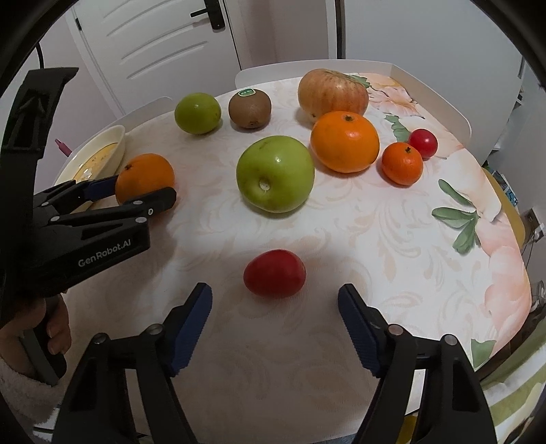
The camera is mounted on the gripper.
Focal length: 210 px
Query: Suppose someone mistakenly exchanged the positions of the cherry tomato at (x=423, y=143) and the kiwi. Would the kiwi end up on the right or left of the cherry tomato at (x=423, y=143) from this camera's view?
A. left
B. right
Result: B
Query: Which of the kiwi or the red tomato at (x=275, y=273) has the larger y coordinate if y increases downward in the image?
A. the red tomato
B. the kiwi
Result: A
Query: If the small mandarin at (x=402, y=163) were slid straight toward the red tomato at (x=275, y=273), would it move left or right across the image?
A. right
B. left
Result: B
Query: If a wiper moved rightward across the whole photo, which would it pass later, the small mandarin at (x=402, y=163) or the kiwi?
A. the small mandarin
B. the kiwi
Result: A
Query: After applying np.flipud to the image, which would appear lower, the small mandarin at (x=402, y=163) or the red tomato at (x=275, y=273)?
A. the red tomato
B. the small mandarin
Result: B
Query: If a background remover erased everything farther away than the nearer of the kiwi and the red tomato at (x=275, y=273), would the kiwi survive?
A. yes
B. no
Result: B
